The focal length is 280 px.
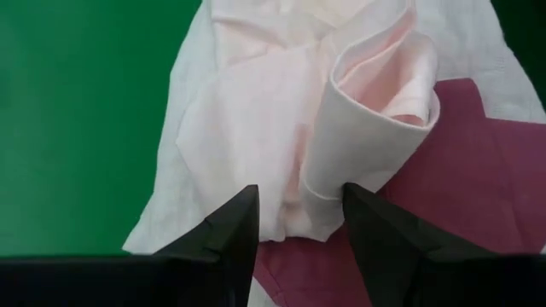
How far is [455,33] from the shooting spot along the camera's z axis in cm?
16.2

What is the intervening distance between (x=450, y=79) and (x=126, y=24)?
0.248 m

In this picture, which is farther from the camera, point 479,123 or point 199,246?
point 479,123

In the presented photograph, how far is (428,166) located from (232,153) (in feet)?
0.321

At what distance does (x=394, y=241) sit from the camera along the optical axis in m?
0.071

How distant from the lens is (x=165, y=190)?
6.23 inches

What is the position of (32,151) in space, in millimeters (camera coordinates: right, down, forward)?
(-176, -2, 202)

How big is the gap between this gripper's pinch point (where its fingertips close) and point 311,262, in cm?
4.4

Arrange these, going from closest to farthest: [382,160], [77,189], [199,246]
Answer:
[199,246] < [382,160] < [77,189]

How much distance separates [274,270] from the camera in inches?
5.29

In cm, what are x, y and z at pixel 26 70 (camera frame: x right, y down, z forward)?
(-19.6, -6.7, 22.0)

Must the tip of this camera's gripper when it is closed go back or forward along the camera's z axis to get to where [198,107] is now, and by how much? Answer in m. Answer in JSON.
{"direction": "forward", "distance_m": 0.042}

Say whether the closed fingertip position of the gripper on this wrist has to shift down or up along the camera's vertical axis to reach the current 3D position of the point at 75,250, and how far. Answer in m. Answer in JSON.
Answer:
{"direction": "down", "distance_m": 0.046}

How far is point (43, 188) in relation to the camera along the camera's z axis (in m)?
0.195

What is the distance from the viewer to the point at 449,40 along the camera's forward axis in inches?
6.41

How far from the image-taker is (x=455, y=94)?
145 millimetres

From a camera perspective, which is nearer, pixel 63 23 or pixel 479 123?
pixel 479 123

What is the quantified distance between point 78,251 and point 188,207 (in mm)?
95

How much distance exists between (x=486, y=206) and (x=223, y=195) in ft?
0.407

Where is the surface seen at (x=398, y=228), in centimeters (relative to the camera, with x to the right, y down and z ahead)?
(3.2, 1.9, 7.0)

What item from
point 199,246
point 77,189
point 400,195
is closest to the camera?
point 199,246

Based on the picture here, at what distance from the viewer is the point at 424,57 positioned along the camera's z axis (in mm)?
105

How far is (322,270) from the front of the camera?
134mm

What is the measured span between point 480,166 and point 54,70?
0.298 metres

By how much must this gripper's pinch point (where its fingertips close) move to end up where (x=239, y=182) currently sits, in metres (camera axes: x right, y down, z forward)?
(-0.026, -0.004, 0.027)

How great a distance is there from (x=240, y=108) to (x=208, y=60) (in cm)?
4.9
